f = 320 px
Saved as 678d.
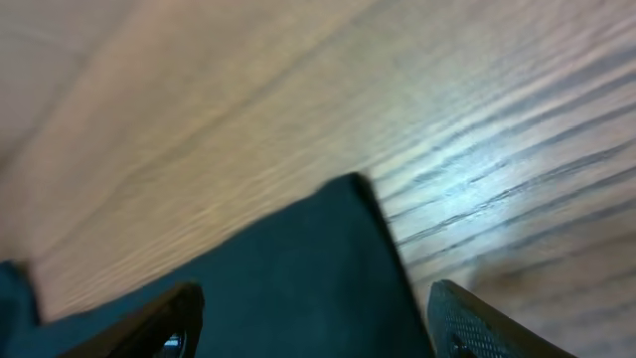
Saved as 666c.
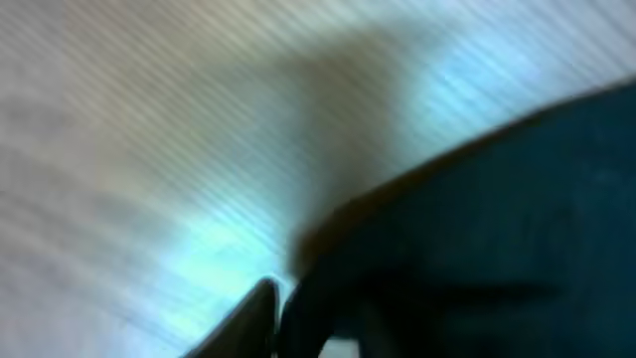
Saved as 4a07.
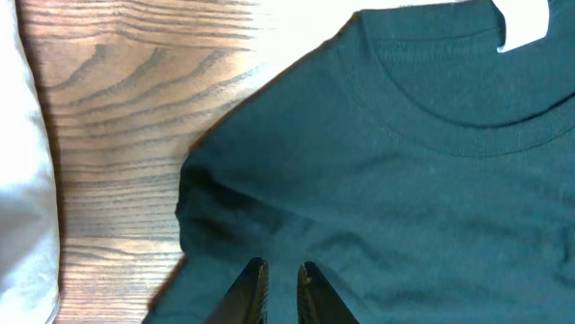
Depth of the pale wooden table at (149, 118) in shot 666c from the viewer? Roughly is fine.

0.10 meters

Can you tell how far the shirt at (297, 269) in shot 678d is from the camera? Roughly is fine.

0.18 meters

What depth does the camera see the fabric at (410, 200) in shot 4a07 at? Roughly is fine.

0.22 meters

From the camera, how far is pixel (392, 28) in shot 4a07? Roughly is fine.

0.18 meters

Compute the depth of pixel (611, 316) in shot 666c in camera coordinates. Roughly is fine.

0.10 meters

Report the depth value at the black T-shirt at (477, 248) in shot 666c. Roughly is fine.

0.09 meters

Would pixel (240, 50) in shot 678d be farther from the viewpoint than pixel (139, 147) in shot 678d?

no

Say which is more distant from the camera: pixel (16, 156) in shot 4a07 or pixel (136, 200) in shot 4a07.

pixel (136, 200) in shot 4a07

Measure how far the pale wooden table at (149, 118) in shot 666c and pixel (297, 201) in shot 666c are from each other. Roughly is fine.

0.05 meters

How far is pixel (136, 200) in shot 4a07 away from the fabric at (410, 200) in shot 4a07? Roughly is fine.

0.18 meters

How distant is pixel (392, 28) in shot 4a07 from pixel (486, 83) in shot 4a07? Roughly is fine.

0.07 meters

